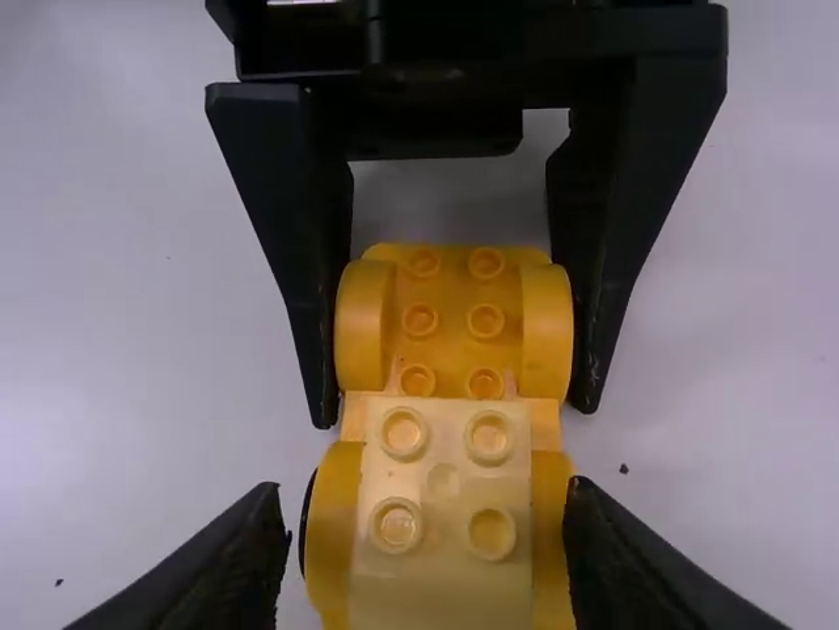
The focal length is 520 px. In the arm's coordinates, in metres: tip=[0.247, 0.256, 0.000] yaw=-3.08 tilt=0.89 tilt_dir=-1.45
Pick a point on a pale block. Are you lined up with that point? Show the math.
Pale block: pixel (445, 504)
Where the gripper would land, going straight down: (427, 512)
Gap right in the image ≈ 0.003 m
Gap up in the image ≈ 0.002 m
Image right, in the arm's axes = (cos(yaw), sin(yaw)) = (cos(-3.08), sin(-3.08)) = (-0.998, -0.062)
Image up, in the arm's axes = (-sin(yaw), cos(yaw)) = (0.062, -0.998)
Move = gap right * image right + gap up * image up = 0.003 * (-0.998, -0.062) + 0.002 * (0.062, -0.998) = (-0.003, -0.002) m
Goal = tip + move = (0.247, 0.256) + (-0.003, -0.002) = (0.244, 0.254) m
Length of the move = sqrt((-0.003)^2 + (-0.002)^2) = 0.004 m
Lined up (within 0.02 m)? 0.004 < 0.02, so yes
